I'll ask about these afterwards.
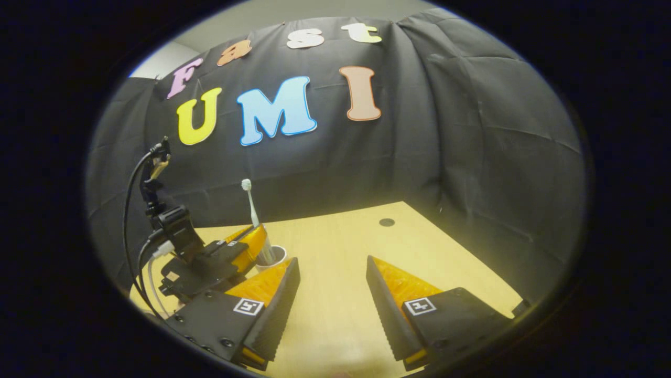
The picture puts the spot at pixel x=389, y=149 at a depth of 27.2 in.
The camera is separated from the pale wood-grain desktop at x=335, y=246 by 17.8 in.
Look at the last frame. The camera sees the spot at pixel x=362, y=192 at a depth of 29.4 in.
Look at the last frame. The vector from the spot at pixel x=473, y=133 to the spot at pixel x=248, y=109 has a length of 37.4 in.
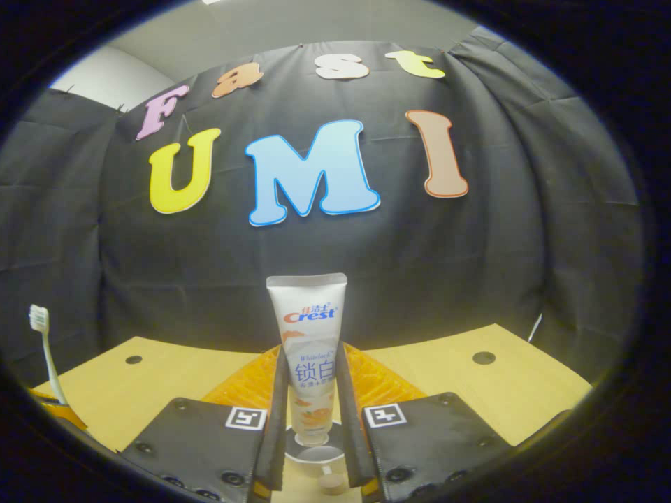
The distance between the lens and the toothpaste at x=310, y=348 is 4.5 in.
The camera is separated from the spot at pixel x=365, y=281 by 22.4 in.
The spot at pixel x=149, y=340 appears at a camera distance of 17.8 in.
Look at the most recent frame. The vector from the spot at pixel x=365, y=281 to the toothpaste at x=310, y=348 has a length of 18.3 in.
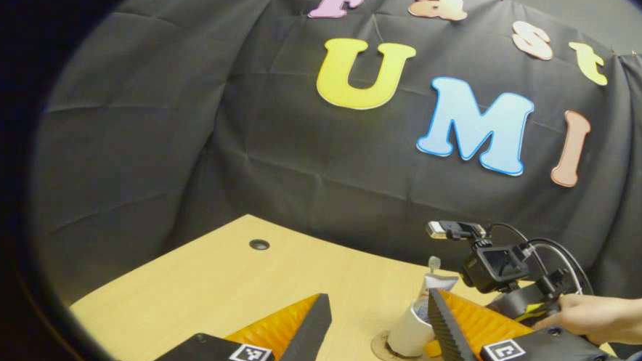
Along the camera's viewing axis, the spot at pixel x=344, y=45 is 33.3 in out.
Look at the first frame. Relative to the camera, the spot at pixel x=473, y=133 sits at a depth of 17.5 in.
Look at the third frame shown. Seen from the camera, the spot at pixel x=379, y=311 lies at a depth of 16.8 in.
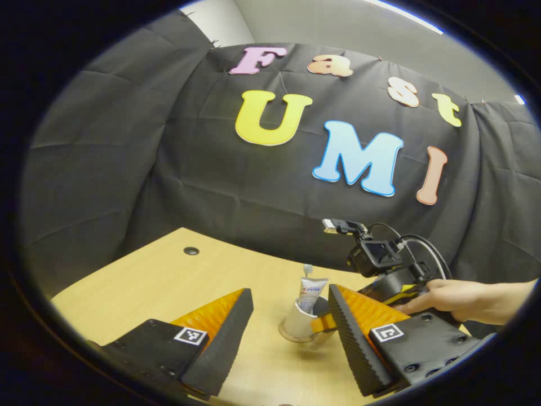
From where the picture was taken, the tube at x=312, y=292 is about 12.2 in away.
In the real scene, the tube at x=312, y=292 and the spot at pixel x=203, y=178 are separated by 33.3 in, point to point.
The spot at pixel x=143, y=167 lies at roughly 35.7 in from the camera.
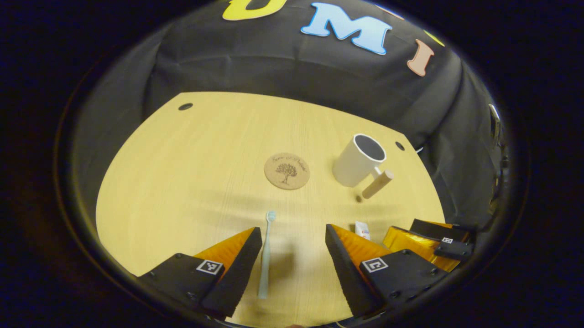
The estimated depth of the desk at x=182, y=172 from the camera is 9.6 in.
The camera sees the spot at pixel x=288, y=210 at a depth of 10.2 in.
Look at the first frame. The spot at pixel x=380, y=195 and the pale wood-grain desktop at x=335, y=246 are 15.8 in apart.
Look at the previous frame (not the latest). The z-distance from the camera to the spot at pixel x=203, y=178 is 36.7 in.
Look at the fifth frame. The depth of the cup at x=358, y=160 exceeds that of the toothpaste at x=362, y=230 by 1.6 in.
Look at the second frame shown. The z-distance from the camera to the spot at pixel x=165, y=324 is 23.3 in.
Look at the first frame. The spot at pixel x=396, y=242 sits 17.1 in from the camera.
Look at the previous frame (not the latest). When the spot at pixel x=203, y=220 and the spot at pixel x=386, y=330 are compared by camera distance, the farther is the spot at pixel x=203, y=220.
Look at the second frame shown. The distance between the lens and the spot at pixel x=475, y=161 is 20.7 in.
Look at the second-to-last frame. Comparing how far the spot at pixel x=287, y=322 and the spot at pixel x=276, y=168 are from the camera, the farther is the spot at pixel x=276, y=168.
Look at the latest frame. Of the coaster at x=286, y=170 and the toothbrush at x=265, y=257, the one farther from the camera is the coaster.
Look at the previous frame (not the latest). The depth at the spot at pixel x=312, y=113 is 31.4 in.
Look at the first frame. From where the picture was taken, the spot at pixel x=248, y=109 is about 23.3 in away.
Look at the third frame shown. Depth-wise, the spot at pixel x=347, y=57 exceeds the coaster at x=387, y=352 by 21.5 in.
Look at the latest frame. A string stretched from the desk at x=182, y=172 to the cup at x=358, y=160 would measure 14.4 in.
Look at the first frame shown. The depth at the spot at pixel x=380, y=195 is 29.9 in.
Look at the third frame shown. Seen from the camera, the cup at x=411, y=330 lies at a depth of 10.7 in.
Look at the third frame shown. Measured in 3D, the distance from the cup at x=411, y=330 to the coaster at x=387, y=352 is 3.7 in.
